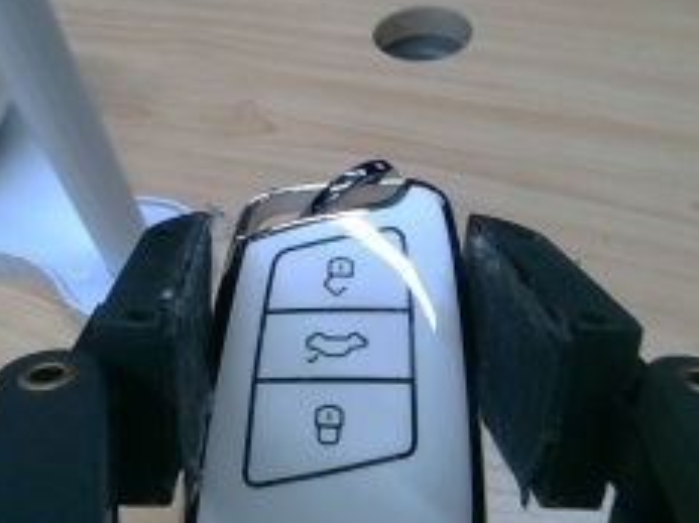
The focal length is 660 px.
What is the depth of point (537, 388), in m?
0.079
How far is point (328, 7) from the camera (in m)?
0.369
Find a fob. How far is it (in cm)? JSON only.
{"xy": [334, 512], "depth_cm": 8.2}
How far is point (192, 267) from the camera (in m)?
0.090
